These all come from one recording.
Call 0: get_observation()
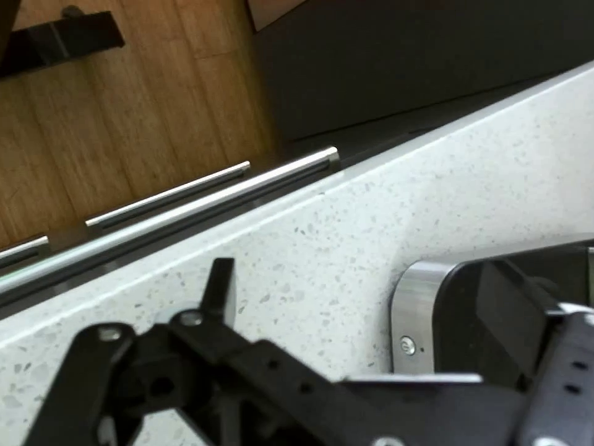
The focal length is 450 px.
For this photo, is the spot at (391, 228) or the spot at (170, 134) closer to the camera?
spot at (391, 228)
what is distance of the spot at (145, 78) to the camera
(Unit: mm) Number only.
1070
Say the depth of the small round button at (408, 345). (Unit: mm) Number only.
238
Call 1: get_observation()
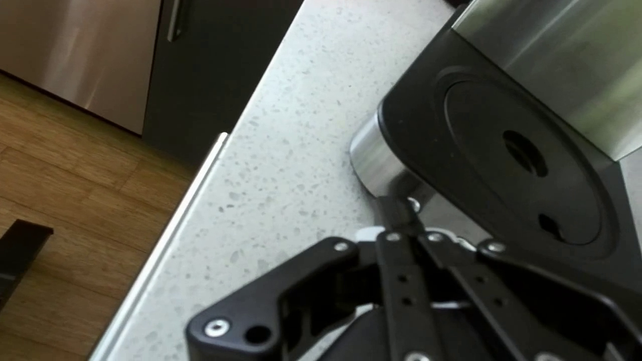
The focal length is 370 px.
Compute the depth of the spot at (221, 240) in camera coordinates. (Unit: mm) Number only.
139
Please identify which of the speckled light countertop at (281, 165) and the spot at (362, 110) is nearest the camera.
speckled light countertop at (281, 165)
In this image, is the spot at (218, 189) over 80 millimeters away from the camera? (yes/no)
yes
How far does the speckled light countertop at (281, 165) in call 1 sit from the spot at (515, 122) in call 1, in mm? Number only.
163
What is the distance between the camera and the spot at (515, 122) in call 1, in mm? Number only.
241
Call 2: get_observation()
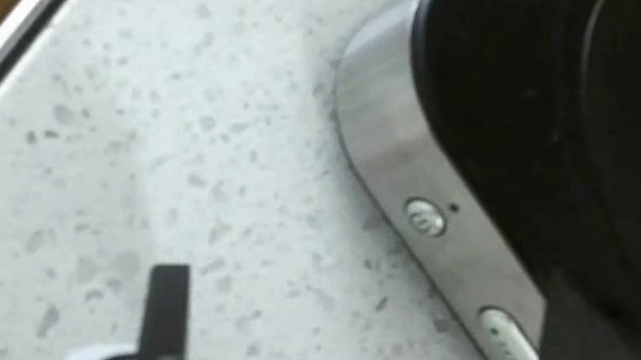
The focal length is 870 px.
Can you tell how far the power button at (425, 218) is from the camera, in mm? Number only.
196
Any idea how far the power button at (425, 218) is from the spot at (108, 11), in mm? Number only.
82
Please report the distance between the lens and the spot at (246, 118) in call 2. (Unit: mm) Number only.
196
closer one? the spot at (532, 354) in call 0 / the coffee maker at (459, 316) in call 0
spot at (532, 354) in call 0
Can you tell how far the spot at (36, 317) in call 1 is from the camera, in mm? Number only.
816
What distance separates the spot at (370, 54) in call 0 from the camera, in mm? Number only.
904
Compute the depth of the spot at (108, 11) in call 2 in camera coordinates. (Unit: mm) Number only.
183
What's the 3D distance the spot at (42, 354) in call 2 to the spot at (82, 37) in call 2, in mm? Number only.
66
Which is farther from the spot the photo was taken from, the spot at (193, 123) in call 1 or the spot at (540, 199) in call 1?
spot at (193, 123) in call 1
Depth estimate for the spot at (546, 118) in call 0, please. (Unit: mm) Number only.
367
